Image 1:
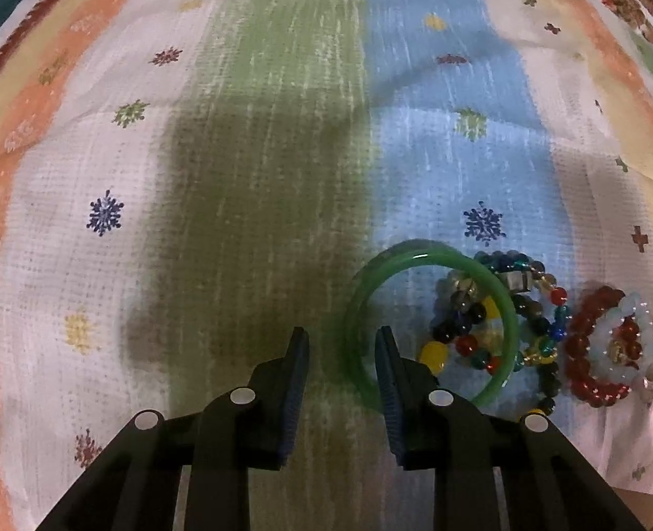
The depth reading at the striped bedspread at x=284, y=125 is 146 millimetres.
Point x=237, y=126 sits 144 millimetres from the camera.
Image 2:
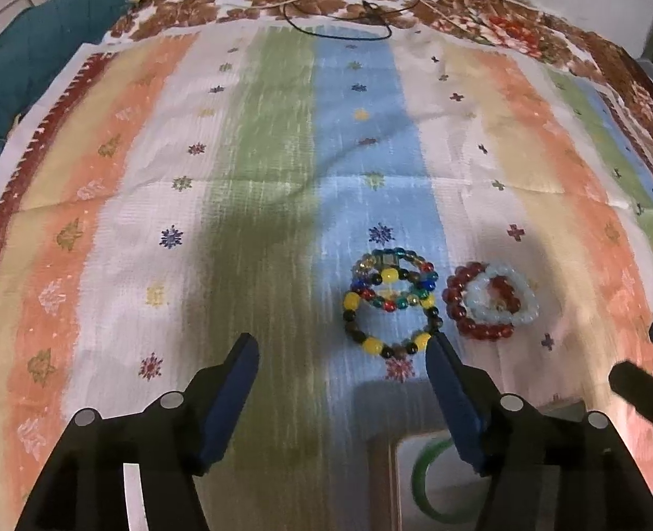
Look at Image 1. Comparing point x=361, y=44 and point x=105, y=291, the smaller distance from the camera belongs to point x=105, y=291.
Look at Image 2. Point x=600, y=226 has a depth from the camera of 300 millimetres.
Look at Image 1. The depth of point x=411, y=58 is 164 millimetres.
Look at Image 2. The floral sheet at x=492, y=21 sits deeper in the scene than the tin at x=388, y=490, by 391 millimetres.
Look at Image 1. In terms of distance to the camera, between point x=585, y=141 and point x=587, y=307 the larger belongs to point x=585, y=141.
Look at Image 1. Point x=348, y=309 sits 127 millimetres from the camera.
